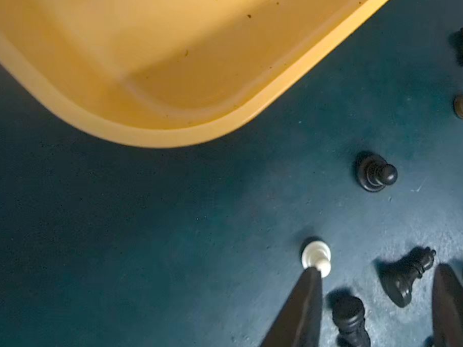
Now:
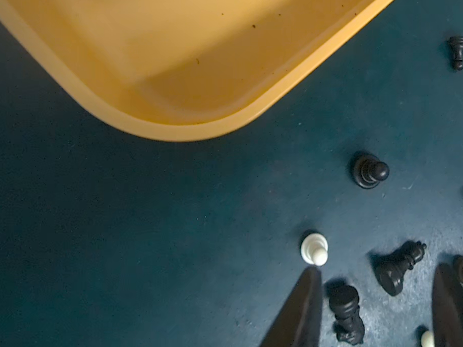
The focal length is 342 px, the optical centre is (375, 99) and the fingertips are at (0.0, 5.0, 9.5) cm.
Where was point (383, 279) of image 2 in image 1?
[391, 289]
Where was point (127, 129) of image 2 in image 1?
[106, 136]
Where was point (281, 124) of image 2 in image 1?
[279, 123]
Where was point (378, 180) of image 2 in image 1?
[385, 183]
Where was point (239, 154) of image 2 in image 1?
[234, 156]
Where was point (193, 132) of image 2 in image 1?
[182, 137]
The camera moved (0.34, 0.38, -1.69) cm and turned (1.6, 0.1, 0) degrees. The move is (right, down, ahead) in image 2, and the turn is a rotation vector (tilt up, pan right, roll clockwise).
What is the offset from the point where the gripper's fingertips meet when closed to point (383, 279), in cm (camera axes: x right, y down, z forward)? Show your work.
Match in image 1: (391, 289)
Lens distortion: small
Without the rotation = (391, 289) rotated by (-1.6, -0.1, 0) degrees = (391, 302)
Shift in y = 302 - 279 = 23 px
Pixels from centre = 302 - 99 = 203 px
Depth = (focal length * move down - pixels from centre * move ahead) / shift = (342 * 0.38 - 203 * (-1.69)) / 23 = (129.96 - (-343.07)) / 23 = 473.03 / 23 = 20.6 cm
Right of the camera: about 0.5 cm
Down from the camera: about 10.1 cm
From the fingertips = (right, down, depth) - fingertips = (0.5, 10.1, 20.6) - (0.0, 5.0, 9.5) = (0.5, 5.1, 11.1) cm
Between the fingers? no
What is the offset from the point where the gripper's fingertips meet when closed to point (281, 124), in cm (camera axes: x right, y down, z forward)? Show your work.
Match in image 1: (279, 123)
Lens distortion: small
Without the rotation = (279, 123) rotated by (-1.6, -0.1, 0) degrees = (278, 133)
Shift in y = 133 - 124 = 9 px, too small to triangulate
Depth by eye: about 21.1 cm
Right of the camera = (x - centre x) * depth / focal length = (281 - 375) * 21.1 / 342 = -5.8 cm
Down from the camera = (y - centre y) * depth / focal length = (124 - 99) * 21.1 / 342 = 1.5 cm
From the fingertips = (right, down, depth) - fingertips = (-5.8, 1.5, 21.1) - (0.0, 5.0, 9.5) = (-5.8, -3.5, 11.6) cm
Between the fingers? no
